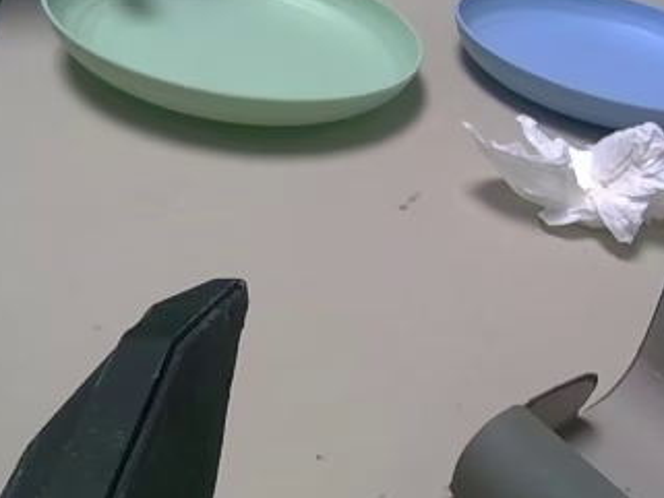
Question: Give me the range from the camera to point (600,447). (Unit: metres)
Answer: 0.234 meters

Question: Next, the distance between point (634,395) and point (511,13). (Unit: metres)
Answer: 0.337 meters

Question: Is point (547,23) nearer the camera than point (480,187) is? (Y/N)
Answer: N

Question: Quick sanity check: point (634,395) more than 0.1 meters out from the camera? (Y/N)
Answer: Y

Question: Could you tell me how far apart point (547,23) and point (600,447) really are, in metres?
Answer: 0.363 meters

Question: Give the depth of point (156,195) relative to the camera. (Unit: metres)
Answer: 0.305 meters

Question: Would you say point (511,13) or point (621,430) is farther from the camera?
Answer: Point (511,13)

